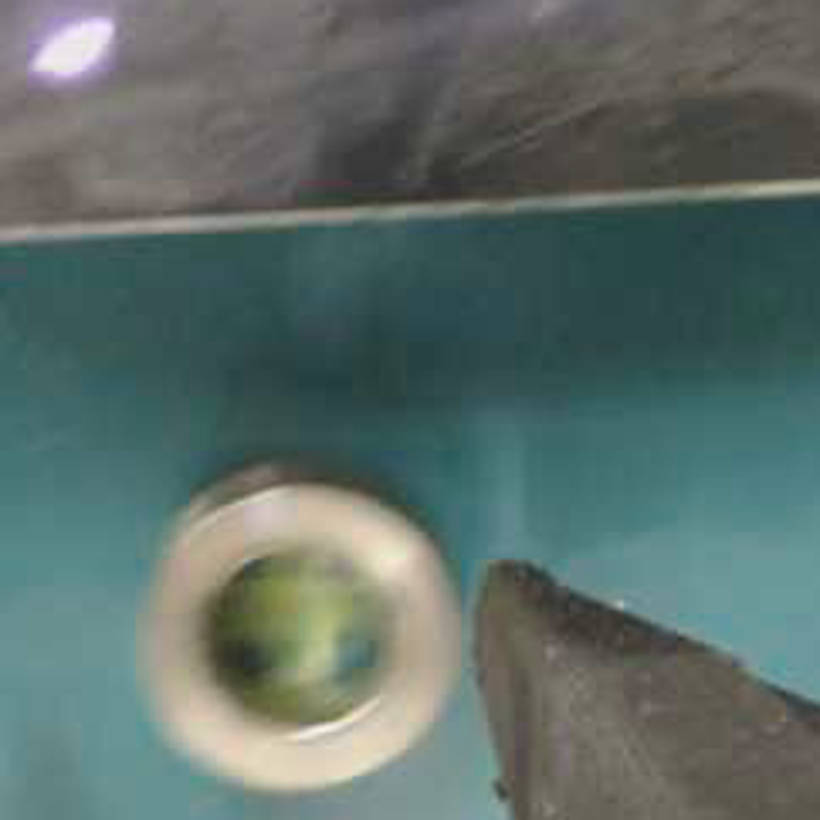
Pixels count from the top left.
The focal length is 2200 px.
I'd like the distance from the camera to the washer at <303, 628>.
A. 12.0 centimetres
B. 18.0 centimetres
B
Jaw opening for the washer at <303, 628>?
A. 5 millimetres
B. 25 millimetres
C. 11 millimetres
B
